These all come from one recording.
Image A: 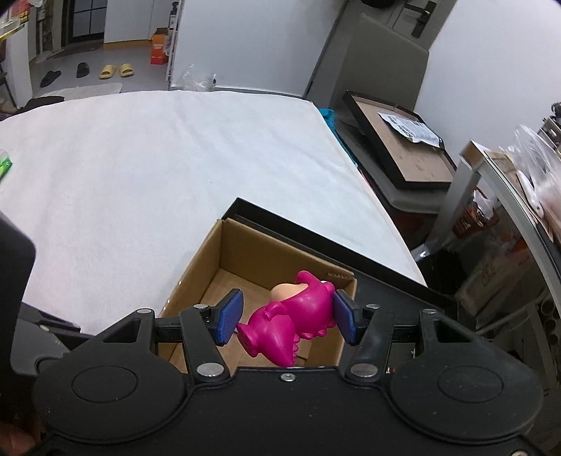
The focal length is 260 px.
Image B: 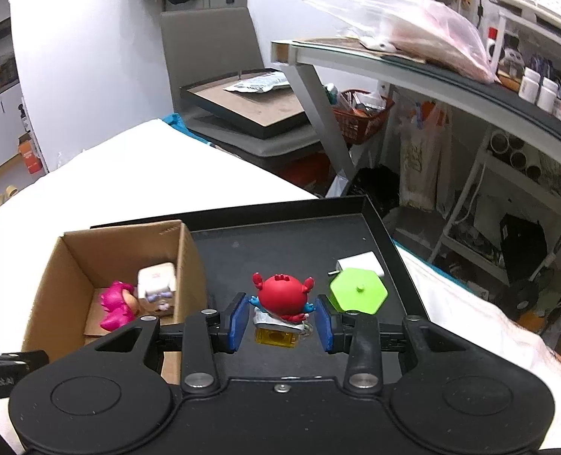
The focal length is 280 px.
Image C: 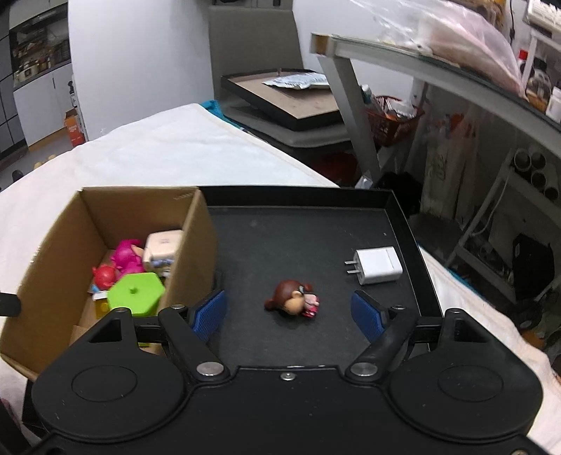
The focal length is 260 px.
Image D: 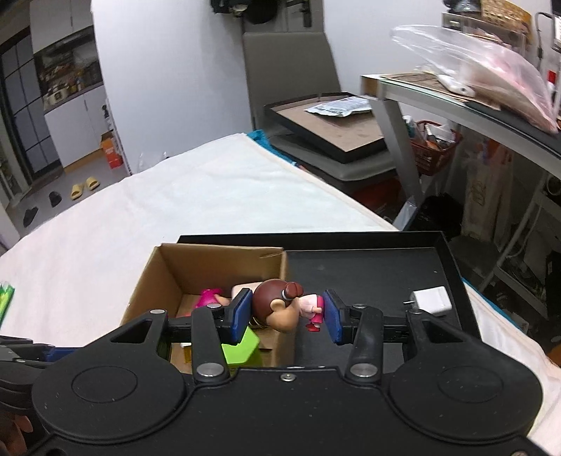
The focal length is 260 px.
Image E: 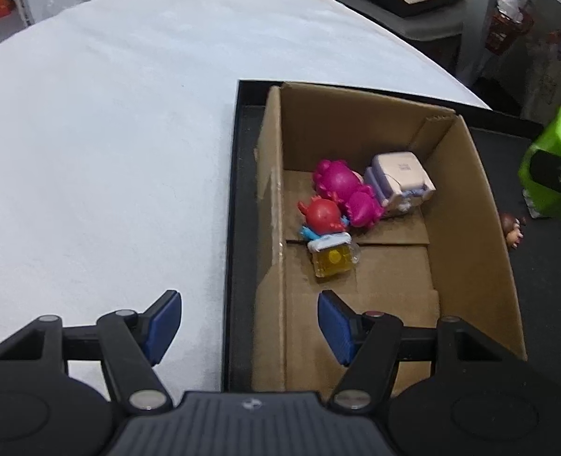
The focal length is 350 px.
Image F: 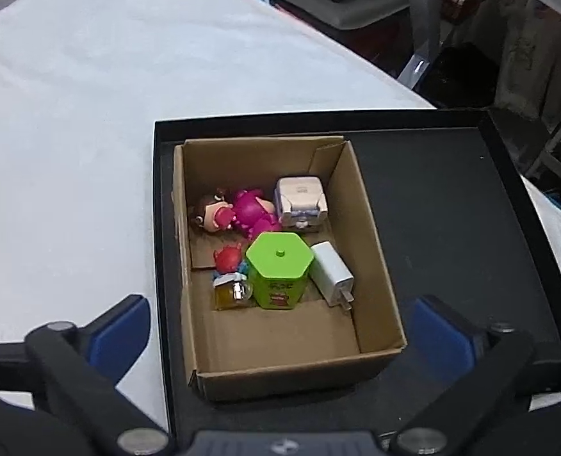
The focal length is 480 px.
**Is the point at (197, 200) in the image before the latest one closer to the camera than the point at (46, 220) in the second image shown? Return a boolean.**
true

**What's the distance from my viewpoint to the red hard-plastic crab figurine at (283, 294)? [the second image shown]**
approximately 11.9 centimeters

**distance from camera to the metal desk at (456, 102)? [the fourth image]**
approximately 26.2 centimeters

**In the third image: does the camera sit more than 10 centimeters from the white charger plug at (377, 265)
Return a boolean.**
true

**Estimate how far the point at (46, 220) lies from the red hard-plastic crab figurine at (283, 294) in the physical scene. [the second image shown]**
approximately 54.5 centimeters

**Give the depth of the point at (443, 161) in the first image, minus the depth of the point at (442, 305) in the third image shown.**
56.1 centimeters

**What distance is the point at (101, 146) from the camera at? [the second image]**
approximately 62.0 centimeters

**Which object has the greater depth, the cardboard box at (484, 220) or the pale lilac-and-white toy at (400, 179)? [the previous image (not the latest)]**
the pale lilac-and-white toy

